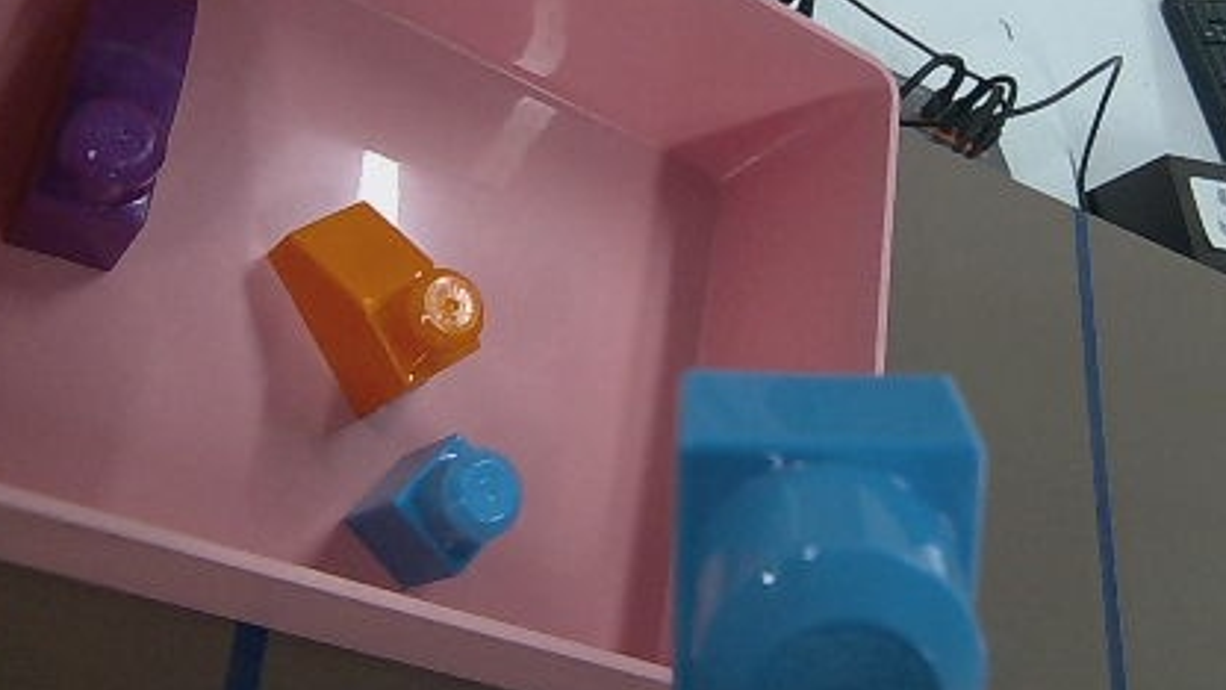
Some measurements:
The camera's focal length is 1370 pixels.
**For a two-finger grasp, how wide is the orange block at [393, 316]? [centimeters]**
roughly 4.5 cm

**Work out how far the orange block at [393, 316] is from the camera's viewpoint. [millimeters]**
roughly 421 mm

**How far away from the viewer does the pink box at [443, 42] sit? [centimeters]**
roughly 52.7 cm

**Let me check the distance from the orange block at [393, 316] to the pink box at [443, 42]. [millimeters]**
roughly 143 mm

